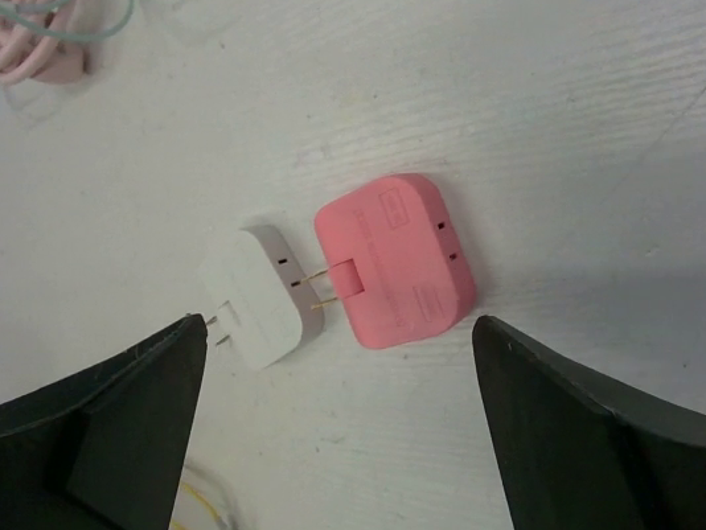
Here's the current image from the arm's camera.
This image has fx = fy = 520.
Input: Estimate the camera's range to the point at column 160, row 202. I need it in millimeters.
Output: 306
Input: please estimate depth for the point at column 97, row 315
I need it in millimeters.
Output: 374
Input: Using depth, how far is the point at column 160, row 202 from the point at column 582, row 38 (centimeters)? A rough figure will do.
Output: 24
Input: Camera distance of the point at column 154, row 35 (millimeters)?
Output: 281
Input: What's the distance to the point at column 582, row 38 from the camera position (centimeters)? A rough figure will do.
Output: 17
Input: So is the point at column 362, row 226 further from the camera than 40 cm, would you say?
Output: No.
